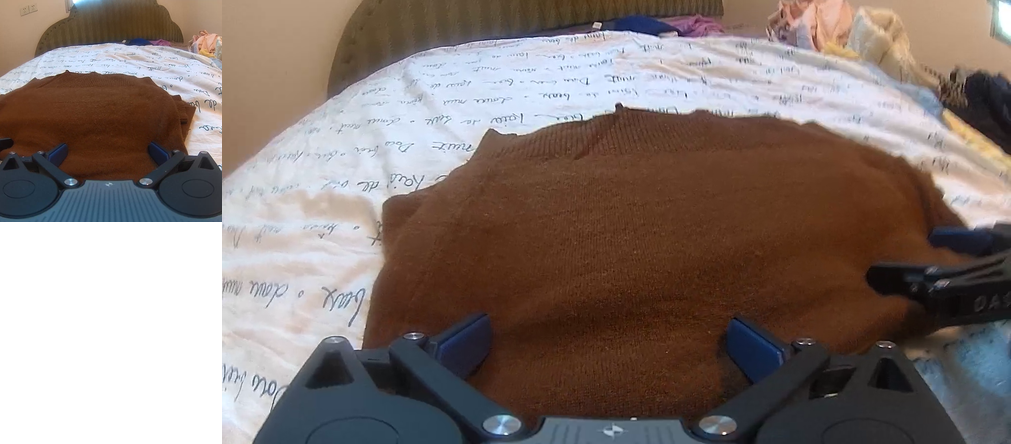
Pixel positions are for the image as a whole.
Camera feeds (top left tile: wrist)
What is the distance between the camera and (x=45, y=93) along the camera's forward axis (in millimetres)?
249

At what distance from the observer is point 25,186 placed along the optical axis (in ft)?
0.143

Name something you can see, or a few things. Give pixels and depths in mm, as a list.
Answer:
- olive padded headboard (110, 27): 1148 mm

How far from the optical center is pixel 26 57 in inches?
37.03

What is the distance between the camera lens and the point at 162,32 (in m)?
1.448

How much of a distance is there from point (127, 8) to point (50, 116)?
59.20 inches

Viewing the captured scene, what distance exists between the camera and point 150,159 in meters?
0.117

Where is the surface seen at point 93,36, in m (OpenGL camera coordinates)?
(-0.172, 0.763, -1.127)

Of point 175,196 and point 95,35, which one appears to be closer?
point 175,196

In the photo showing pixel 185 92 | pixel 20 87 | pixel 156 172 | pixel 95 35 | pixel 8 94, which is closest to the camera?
pixel 156 172

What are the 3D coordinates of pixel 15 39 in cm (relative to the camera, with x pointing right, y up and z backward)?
(-87.6, 66.6, -78.9)

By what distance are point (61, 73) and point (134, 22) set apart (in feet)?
4.469

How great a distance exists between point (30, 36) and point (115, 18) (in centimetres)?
88.1

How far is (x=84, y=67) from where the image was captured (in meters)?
0.409

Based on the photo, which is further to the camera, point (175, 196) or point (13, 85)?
point (13, 85)

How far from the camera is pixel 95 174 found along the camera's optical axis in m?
0.112

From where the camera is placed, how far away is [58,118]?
17.5 centimetres

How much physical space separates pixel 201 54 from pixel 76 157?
2.390ft
